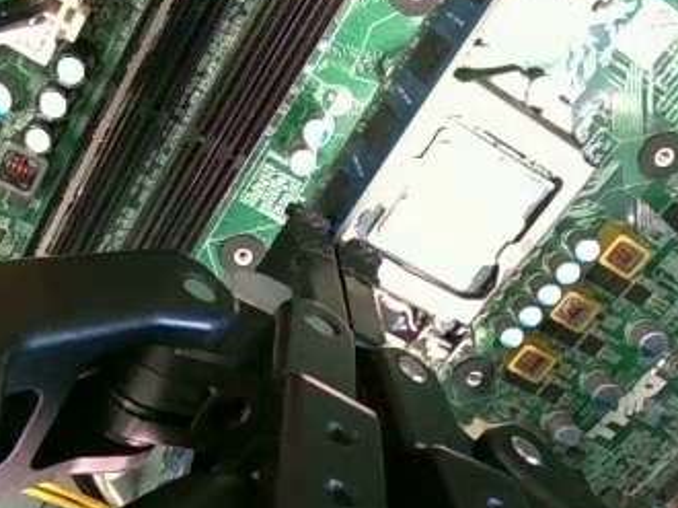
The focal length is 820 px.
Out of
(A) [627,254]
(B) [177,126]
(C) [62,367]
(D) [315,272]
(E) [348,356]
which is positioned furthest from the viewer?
(A) [627,254]

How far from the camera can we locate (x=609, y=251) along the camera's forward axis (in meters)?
0.210

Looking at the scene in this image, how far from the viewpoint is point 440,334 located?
0.723 ft

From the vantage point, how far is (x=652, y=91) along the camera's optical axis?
201 mm

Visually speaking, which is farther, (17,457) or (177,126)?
(177,126)

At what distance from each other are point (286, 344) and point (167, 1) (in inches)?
3.79

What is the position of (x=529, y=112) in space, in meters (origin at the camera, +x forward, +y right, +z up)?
(0.196, 0.043, 0.032)

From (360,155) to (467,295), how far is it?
4.6 cm

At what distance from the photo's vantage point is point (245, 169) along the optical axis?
0.197 m

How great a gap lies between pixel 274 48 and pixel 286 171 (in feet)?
0.098

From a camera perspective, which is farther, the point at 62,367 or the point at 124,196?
the point at 124,196

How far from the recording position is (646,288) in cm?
22.5

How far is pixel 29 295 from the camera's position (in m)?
0.093

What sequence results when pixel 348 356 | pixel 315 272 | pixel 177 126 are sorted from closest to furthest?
pixel 348 356 → pixel 315 272 → pixel 177 126

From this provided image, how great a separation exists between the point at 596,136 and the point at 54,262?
0.144 m

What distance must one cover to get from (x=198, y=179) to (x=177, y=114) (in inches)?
0.66

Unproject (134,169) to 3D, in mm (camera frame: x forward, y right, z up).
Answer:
(189, -48, 20)

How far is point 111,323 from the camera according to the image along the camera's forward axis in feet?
0.319

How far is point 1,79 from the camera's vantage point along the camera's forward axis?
0.575 ft

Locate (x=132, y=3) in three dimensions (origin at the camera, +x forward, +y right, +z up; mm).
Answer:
(174, -44, 53)

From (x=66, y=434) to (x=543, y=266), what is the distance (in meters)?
0.143

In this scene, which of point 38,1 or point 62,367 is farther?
point 38,1

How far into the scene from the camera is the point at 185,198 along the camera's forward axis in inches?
7.68
